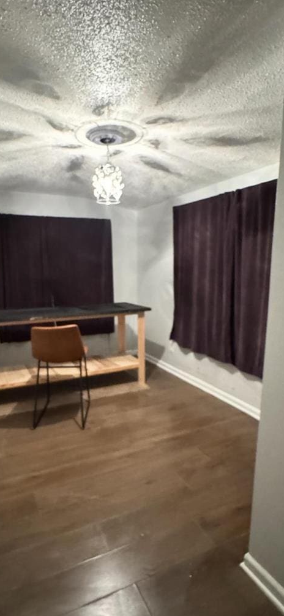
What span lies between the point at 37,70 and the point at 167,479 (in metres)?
2.21

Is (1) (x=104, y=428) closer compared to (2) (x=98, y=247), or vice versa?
(1) (x=104, y=428)

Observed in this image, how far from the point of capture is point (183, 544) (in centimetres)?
147

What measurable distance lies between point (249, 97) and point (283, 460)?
1.56 meters

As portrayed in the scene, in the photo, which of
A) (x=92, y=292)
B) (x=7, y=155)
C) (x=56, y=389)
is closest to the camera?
(x=7, y=155)

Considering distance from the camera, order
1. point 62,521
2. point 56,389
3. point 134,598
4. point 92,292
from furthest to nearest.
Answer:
point 92,292 > point 56,389 > point 62,521 > point 134,598

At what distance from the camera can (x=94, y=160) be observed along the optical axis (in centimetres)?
218

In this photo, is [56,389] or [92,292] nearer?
[56,389]

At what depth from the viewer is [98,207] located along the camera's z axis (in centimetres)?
373

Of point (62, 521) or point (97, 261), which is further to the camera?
point (97, 261)

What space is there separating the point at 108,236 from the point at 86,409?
212 centimetres

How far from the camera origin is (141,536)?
1.51 meters

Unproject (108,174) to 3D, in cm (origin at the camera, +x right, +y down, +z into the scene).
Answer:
(-22, -86, 186)

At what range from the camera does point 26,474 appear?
1919mm

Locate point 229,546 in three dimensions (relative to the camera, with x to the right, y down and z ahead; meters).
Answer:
(0.40, 1.08, 1.46)

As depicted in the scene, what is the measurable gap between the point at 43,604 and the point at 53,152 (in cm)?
237

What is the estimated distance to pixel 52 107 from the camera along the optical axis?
140 cm

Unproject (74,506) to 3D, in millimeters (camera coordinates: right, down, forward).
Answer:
(-364, 1060, 1683)

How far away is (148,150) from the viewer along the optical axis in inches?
78.8

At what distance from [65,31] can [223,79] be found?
0.67 metres

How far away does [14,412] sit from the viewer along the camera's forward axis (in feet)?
8.80

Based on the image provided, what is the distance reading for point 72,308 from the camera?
3.20 meters

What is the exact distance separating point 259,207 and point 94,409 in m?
2.22
